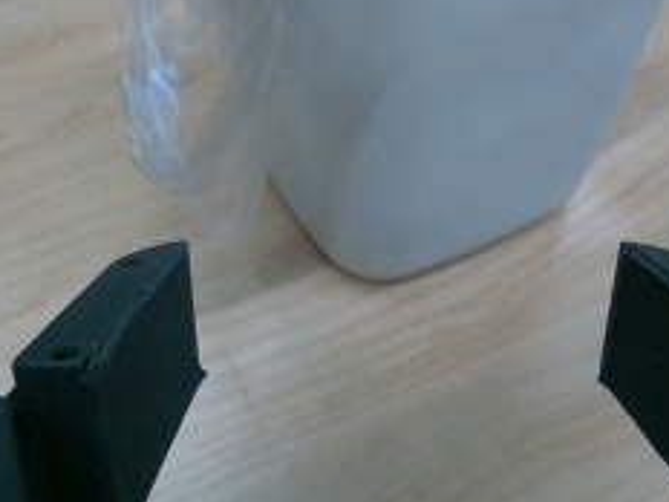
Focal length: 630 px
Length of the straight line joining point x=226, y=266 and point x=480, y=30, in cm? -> Just about 11.4 centimeters.
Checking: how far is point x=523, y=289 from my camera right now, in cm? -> 20.5 centimeters, roughly.
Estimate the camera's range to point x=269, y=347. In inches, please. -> About 7.6 inches.
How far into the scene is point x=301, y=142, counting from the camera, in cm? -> Depth: 18.5 centimeters.
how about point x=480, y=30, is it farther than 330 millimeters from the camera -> no
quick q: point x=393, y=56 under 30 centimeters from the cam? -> yes
